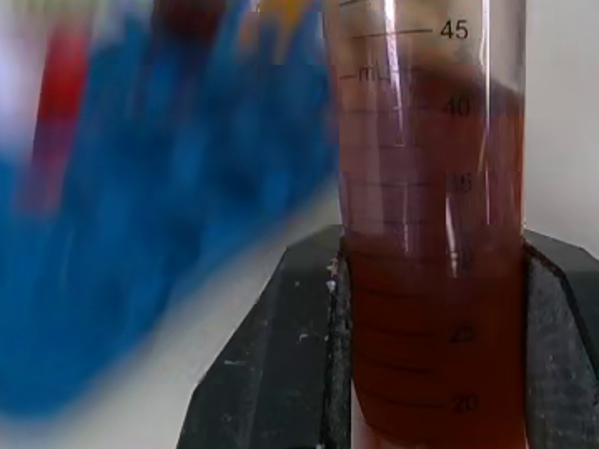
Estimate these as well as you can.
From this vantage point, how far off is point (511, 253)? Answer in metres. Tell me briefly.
From the lens, point (511, 253) is about 0.086 m away.
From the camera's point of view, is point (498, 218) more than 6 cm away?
yes
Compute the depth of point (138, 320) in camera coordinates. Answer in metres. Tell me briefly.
The depth of point (138, 320) is 0.220 m.
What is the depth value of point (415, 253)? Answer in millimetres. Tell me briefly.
Point (415, 253) appears at a camera distance of 84 mm.
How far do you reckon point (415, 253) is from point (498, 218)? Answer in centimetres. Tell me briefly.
Point (415, 253) and point (498, 218) are 1.2 cm apart.
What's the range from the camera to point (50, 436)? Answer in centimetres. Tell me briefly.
From the viewpoint of this photo, point (50, 436) is 22.5 cm away.
